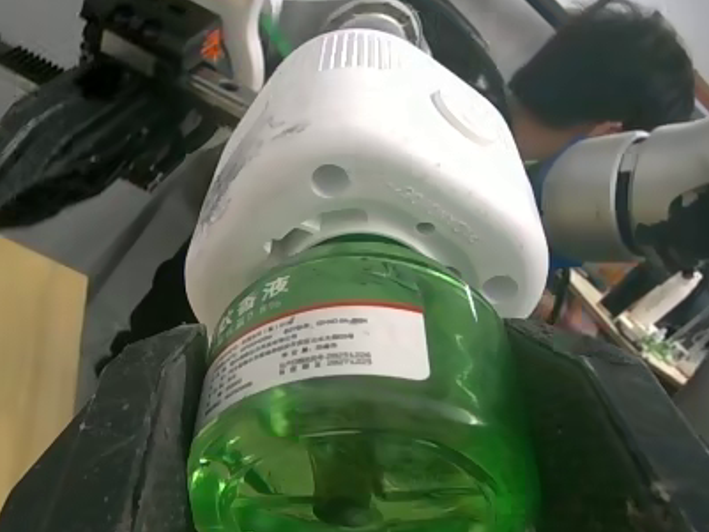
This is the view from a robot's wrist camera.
> How far is the surface at <221, 39> from me, looking through this camera?
A. 42.7cm
B. 155.6cm
C. 81.5cm
D. 22.4cm
D.
> How far is the surface at <213, 128> from me, looking through this camera?
A. 23.4cm
B. 11.7cm
C. 94.2cm
D. 47.0cm
A.
> How far is the surface at <457, 262> from me, looking through this camera?
A. 11.0cm
B. 2.6cm
C. 5.4cm
A.
> How far is the surface at <411, 260> from me, looking through this camera?
A. 6.3cm
B. 9.0cm
C. 18.1cm
D. 12.8cm
B.
> How far is the surface at <106, 395> from me, looking through this camera?
A. 13.7cm
B. 7.3cm
B.
